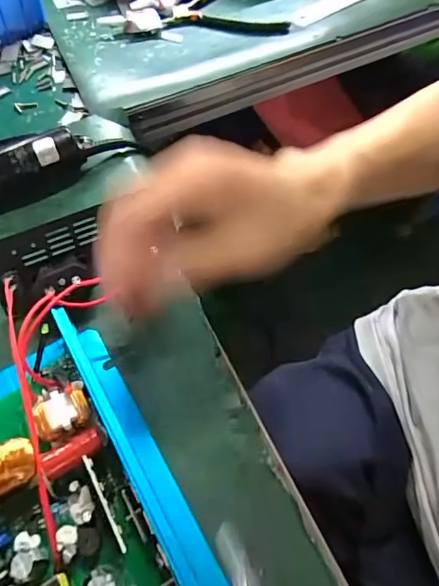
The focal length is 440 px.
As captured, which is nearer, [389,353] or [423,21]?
[389,353]

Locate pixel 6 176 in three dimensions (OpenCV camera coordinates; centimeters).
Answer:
(-17.1, -9.3, 32.3)

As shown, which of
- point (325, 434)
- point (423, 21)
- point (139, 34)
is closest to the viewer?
point (325, 434)

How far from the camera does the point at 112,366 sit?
0.30m

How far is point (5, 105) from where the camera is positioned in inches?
15.58

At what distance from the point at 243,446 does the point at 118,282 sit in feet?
0.45

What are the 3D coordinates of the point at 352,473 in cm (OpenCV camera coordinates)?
(9.3, 12.7, 38.1)

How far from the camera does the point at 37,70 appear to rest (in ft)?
1.37

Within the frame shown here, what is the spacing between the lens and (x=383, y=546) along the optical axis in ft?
1.23

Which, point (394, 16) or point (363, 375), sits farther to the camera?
point (394, 16)

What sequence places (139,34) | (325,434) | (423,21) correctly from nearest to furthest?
1. (325,434)
2. (139,34)
3. (423,21)

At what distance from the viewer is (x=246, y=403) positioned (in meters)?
0.31

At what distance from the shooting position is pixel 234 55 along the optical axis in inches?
18.06

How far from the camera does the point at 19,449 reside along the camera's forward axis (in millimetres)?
233

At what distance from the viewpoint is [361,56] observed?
50.7cm

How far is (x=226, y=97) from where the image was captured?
0.45m

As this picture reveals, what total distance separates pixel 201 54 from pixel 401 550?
46.2 cm

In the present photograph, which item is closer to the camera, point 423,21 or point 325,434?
point 325,434

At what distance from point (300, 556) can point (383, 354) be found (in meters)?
0.20

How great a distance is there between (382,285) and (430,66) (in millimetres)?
501

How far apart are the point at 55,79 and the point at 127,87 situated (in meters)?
0.08

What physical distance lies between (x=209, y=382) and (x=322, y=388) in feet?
0.43

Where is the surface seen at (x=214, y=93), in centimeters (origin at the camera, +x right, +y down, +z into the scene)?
(-0.5, -21.1, 43.8)
